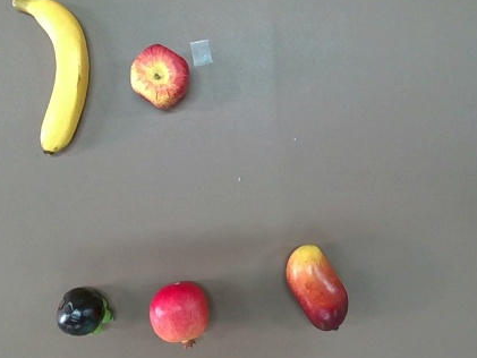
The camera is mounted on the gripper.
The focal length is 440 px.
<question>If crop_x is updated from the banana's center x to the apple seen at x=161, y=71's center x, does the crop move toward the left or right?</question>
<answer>right</answer>
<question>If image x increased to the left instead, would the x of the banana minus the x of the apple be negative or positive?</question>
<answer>positive</answer>
